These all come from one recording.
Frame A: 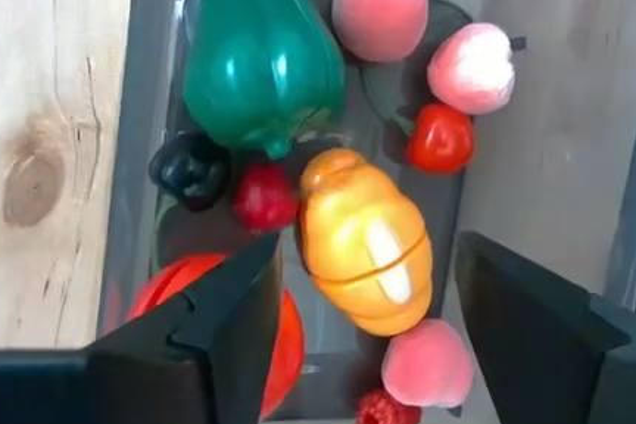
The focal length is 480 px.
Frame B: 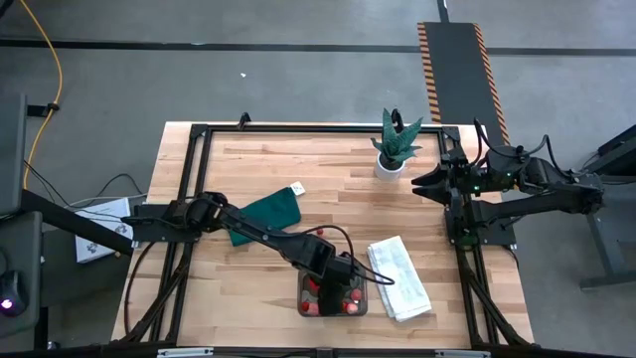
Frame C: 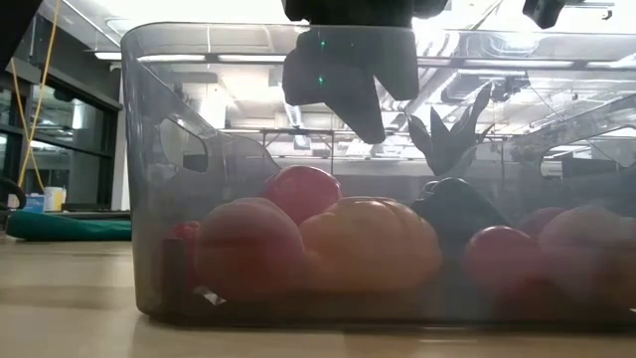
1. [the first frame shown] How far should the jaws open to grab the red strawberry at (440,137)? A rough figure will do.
1 inch
